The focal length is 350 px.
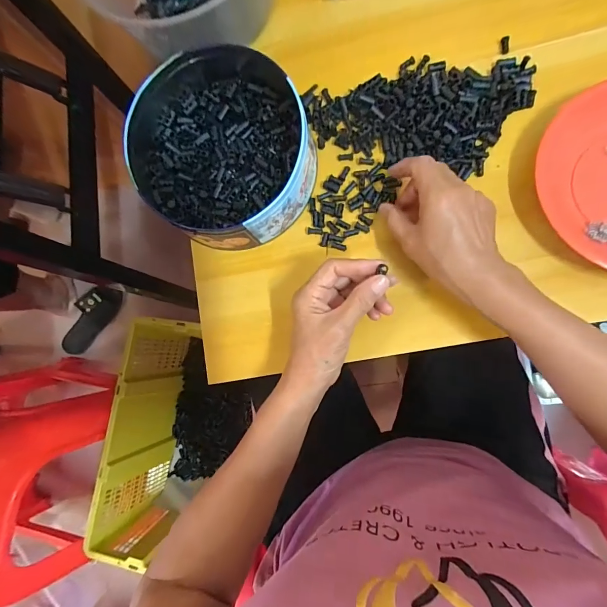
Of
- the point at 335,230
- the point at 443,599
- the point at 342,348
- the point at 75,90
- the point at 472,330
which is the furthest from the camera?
the point at 75,90

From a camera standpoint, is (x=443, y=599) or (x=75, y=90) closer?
(x=443, y=599)

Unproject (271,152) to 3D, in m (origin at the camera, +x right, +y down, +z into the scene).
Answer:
(-0.035, -0.166, 0.382)

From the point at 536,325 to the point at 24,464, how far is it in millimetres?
739

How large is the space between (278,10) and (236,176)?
21.4 centimetres

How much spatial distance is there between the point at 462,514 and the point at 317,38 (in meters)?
0.509

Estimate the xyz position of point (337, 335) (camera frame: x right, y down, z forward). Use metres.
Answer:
(0.029, 0.028, 0.302)

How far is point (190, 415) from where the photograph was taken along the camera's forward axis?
2.896ft

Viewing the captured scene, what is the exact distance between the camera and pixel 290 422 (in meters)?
0.309

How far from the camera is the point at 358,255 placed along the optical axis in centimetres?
37.6

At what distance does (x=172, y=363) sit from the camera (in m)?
0.846

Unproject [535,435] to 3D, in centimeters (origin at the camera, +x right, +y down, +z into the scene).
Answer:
(28.3, 16.1, 42.2)

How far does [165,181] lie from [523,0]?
45.2cm

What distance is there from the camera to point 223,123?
39.9 centimetres

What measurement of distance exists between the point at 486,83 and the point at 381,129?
0.386 feet

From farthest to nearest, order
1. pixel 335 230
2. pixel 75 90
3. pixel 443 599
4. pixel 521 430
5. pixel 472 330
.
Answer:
pixel 75 90, pixel 521 430, pixel 335 230, pixel 472 330, pixel 443 599

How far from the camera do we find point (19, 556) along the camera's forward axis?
0.789m

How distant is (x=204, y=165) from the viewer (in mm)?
394

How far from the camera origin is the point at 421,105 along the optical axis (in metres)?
0.362

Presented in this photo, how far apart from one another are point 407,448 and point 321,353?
0.634 ft

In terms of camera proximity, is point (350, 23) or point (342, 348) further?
point (350, 23)

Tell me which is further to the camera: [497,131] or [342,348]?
[497,131]

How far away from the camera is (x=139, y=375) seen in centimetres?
75.0
